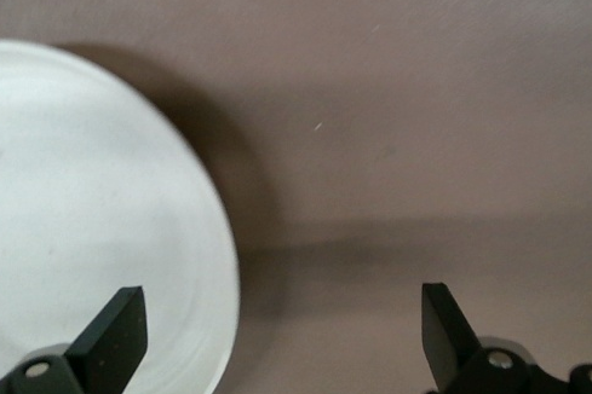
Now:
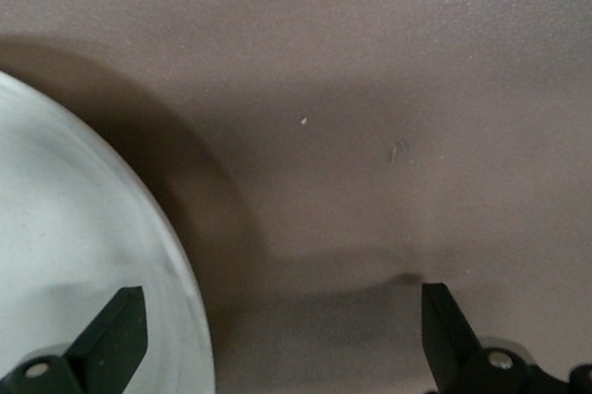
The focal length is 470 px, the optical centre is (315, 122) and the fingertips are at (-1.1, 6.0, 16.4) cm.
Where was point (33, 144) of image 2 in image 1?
[115, 124]
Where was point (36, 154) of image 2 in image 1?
[116, 132]
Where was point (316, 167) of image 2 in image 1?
[325, 161]
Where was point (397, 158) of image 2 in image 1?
[389, 160]
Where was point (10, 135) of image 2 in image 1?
[98, 116]
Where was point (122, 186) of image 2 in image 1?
[180, 162]
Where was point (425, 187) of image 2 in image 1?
[411, 182]
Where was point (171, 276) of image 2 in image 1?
[210, 233]
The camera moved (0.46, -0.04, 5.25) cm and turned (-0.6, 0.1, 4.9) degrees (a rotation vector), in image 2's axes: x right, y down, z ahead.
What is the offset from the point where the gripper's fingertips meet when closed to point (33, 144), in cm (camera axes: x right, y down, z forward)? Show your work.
Same point in image 1: (115, 124)
Lens distortion: small
Without the rotation = (115, 124) rotated by (0.6, -0.1, -4.9) degrees = (115, 136)
Parallax in x = 115 − 33 = 82 px
Pixels from centre = 115 − 315 = -200 px
Depth = (focal length × move right − pixels from centre × move ahead) ÷ parallax = (470 × 0.46 − (-200) × 5.25) ÷ 82 = (216.2 − (-1050)) ÷ 82 = 1266.2 ÷ 82 = 15.4 cm
Right of the camera = (x − centre x) × depth ÷ focal length = (33 − 315) × 15.4 ÷ 470 = -9.2 cm
Down from the camera = (y − centre y) × depth ÷ focal length = (144 − 122) × 15.4 ÷ 470 = 0.7 cm
Offset = (right, down, depth) − fingertips = (-9.2, 0.7, 15.4) − (-1.1, 6.0, 16.4) = (-8.1, -5.3, -1.0) cm
Between the fingers? no
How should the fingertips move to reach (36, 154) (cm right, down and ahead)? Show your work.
Same point in image 1: (116, 132)
Lens distortion: small
Without the rotation = (116, 132) rotated by (0.6, -0.1, -4.9) degrees = (116, 144)
Parallax in x = 116 − 36 = 80 px
Pixels from centre = 116 − 315 = -199 px
Depth = (focal length × move right − pixels from centre × move ahead) ÷ parallax = (470 × 0.46 − (-199) × 5.25) ÷ 80 = (216.2 − (-1044.75)) ÷ 80 = 1260.95 ÷ 80 = 15.8 cm
Right of the camera = (x − centre x) × depth ÷ focal length = (36 − 315) × 15.8 ÷ 470 = -9.4 cm
Down from the camera = (y − centre y) × depth ÷ focal length = (154 − 122) × 15.8 ÷ 470 = 1.1 cm
Offset = (right, down, depth) − fingertips = (-9.4, 1.1, 15.8) − (-1.1, 6.0, 16.4) = (-8.3, -4.9, -0.6) cm
Between the fingers? no
